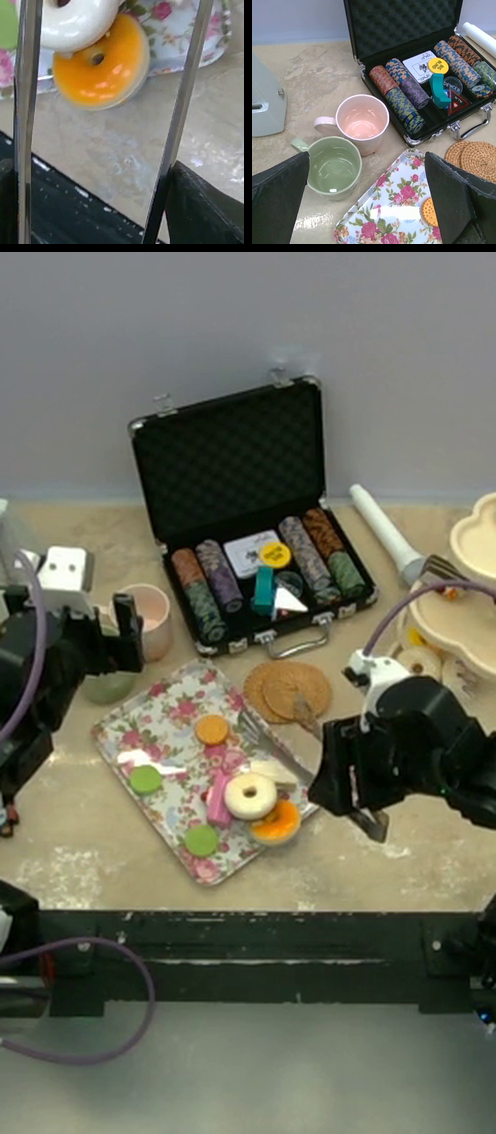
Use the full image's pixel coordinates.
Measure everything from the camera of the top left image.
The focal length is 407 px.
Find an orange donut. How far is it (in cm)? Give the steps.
Pixel: (103, 67)
Endpoints: (62, 94), (146, 42)
Span in the image = sqrt((146 - 62)^2 + (94 - 42)^2) = 99 px
Real span: about 6.5 cm
Distance from the camera = focal length * real span / span in the image = 407 * 6.5 / 99 = 26.7 cm
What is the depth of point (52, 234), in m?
0.355
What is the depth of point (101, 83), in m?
0.264
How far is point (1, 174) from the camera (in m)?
0.124
